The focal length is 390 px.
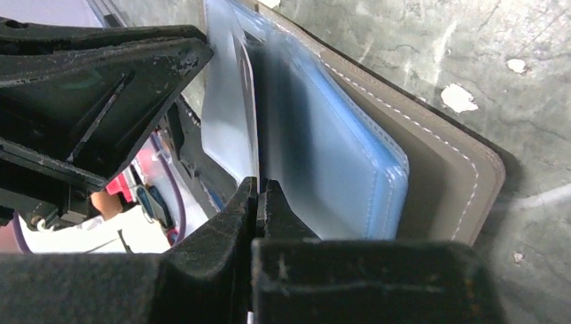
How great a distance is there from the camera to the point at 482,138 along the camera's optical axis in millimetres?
83

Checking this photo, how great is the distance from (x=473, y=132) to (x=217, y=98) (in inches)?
5.24

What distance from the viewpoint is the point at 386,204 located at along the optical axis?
98mm

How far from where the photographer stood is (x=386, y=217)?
9.9cm

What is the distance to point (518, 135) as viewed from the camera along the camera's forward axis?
7.6 centimetres

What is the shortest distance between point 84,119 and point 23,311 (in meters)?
0.16

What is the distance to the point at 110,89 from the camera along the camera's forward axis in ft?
0.55

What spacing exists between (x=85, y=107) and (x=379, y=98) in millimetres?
132

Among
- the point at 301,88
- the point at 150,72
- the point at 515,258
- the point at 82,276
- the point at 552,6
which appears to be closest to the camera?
the point at 82,276

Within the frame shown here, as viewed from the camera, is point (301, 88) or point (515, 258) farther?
point (301, 88)

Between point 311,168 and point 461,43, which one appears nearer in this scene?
point 461,43

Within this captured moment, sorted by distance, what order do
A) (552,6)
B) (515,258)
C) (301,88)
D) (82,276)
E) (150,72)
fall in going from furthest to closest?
(150,72) > (301,88) > (515,258) > (552,6) > (82,276)

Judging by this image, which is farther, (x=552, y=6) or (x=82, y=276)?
(x=552, y=6)

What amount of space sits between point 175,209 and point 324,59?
1.700 ft

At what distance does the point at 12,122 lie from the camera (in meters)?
0.15

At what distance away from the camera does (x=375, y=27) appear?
0.10m

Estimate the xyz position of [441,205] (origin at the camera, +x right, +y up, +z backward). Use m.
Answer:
(0.038, -0.011, -0.096)

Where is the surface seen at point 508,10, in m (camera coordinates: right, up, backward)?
(0.040, 0.027, -0.068)

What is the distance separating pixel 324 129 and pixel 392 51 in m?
0.03

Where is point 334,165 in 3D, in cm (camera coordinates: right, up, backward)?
(1.5, -0.1, -11.7)

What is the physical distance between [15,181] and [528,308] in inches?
7.37

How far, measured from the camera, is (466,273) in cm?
3.3

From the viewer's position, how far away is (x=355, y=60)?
0.11m
